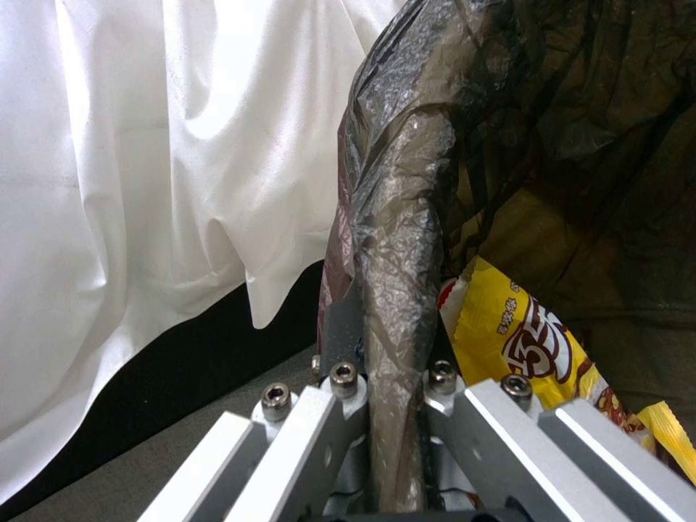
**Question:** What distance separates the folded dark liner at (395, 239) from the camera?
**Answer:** 4.4 inches

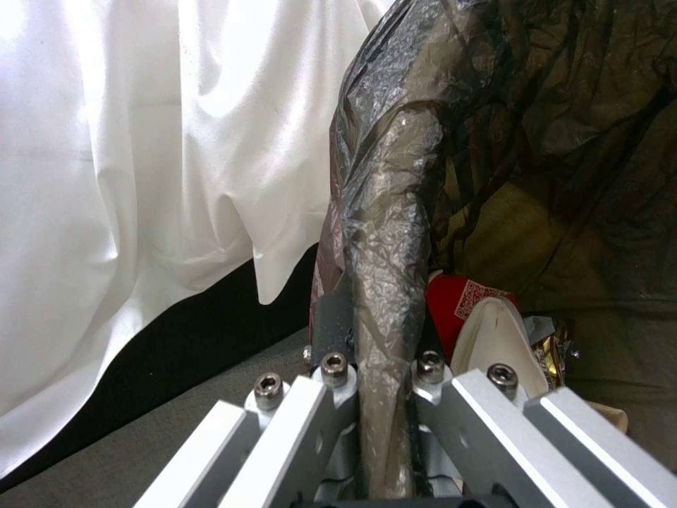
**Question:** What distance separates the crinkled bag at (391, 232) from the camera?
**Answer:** 4.2 inches

